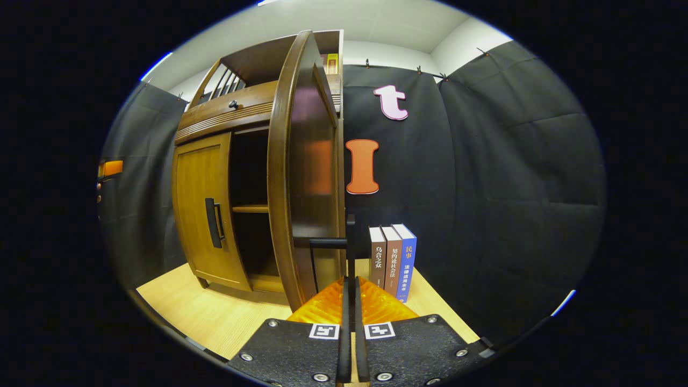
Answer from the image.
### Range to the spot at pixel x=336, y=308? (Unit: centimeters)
8.8 cm.

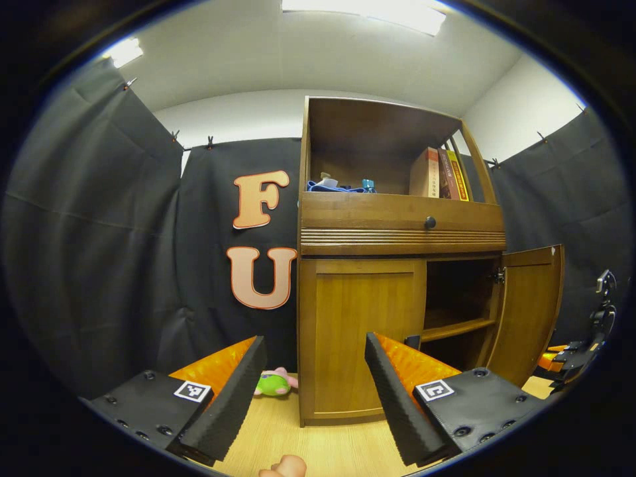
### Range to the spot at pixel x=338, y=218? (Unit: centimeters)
42.6 cm.

